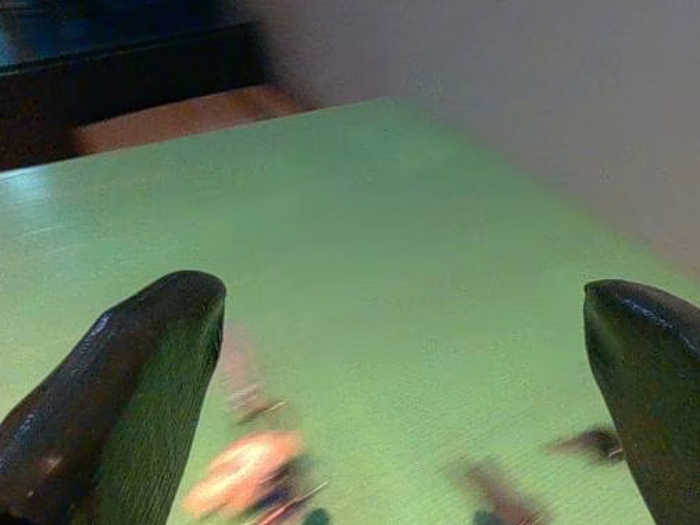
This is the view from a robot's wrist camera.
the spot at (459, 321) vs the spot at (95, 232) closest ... The spot at (459, 321)
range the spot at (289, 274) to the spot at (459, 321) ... 5.1 inches
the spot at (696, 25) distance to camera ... 14.0 inches
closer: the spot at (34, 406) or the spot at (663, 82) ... The spot at (34, 406)
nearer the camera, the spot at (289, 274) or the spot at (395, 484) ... The spot at (395, 484)
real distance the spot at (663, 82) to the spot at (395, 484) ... 12.9 inches
